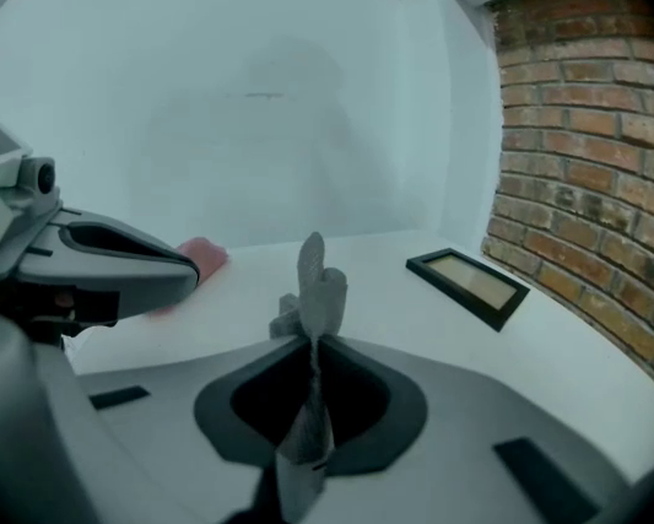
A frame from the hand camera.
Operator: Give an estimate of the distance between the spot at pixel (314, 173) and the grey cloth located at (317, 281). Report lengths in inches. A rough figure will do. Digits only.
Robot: 14
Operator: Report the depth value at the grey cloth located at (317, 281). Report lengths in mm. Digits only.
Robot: 125
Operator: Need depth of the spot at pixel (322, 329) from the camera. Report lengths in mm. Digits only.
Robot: 112
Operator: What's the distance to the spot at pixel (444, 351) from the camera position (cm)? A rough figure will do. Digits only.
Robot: 14
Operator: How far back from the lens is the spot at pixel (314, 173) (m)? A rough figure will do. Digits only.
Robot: 0.40
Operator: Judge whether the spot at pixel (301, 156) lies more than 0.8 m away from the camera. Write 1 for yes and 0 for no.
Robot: 0
